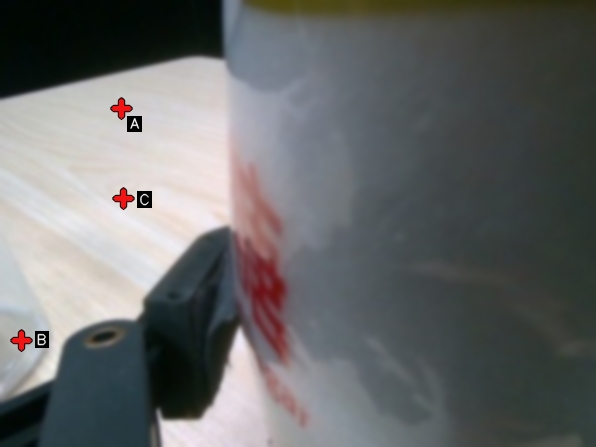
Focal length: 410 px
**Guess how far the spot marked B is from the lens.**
7 inches

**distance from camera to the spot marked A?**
19 inches

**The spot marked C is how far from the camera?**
12 inches

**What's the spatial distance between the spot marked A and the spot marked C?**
9 inches

